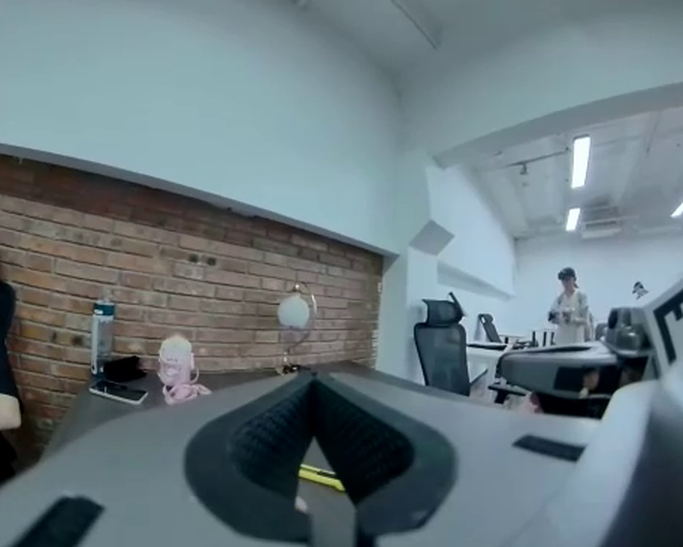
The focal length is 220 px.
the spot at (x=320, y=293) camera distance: 1.150 metres
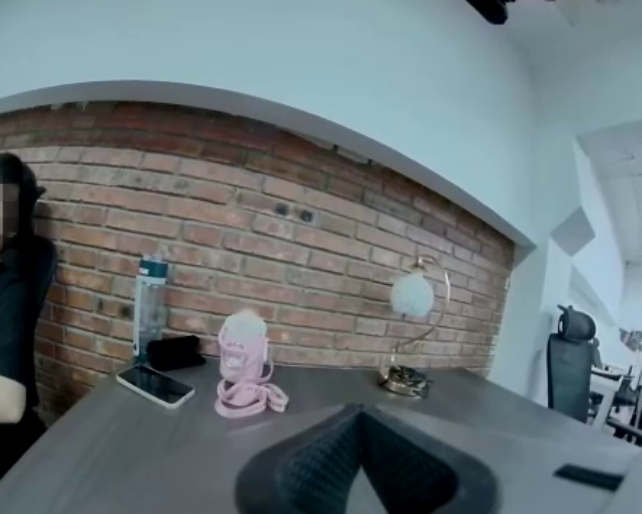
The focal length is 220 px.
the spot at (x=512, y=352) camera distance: 0.735 metres
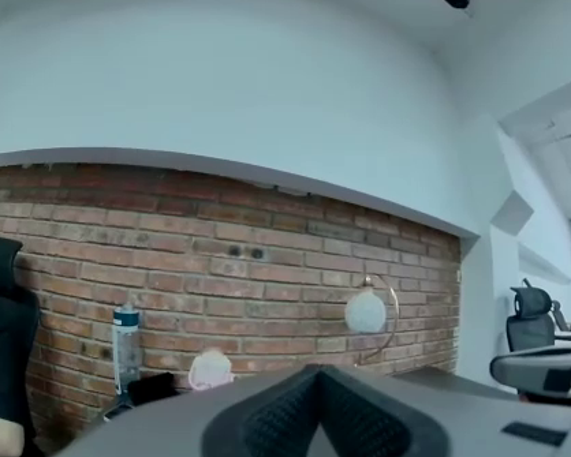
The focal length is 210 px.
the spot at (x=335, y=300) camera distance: 0.664 metres
